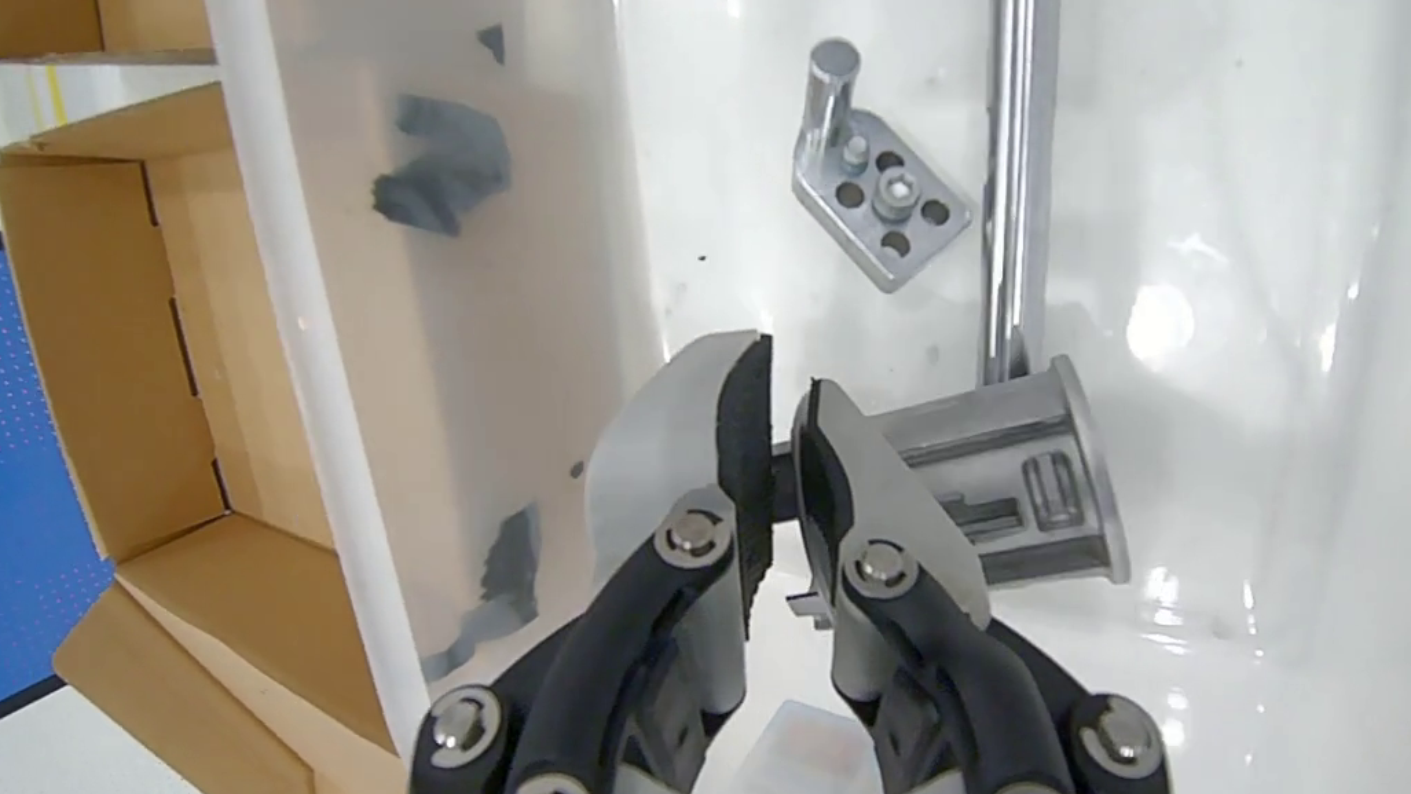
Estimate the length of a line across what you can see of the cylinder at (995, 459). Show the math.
Real span ≈ 3.8 cm
Endpoints: (974, 390), (1034, 580)
Span in pixels = √((1034 - 974)² + (580 - 390)²) = 199 px
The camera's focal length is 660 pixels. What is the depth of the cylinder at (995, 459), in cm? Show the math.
Distance = focal length × real span / span in pixels = 660 × 3.8 / 199 = 12.6 cm
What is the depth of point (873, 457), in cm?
11.0
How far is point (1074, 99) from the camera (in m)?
0.135
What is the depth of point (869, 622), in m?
0.083
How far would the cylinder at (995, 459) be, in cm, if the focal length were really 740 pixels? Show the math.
Distance = focal length × real span / span in pixels = 740 × 3.8 / 199 = 14.1 cm
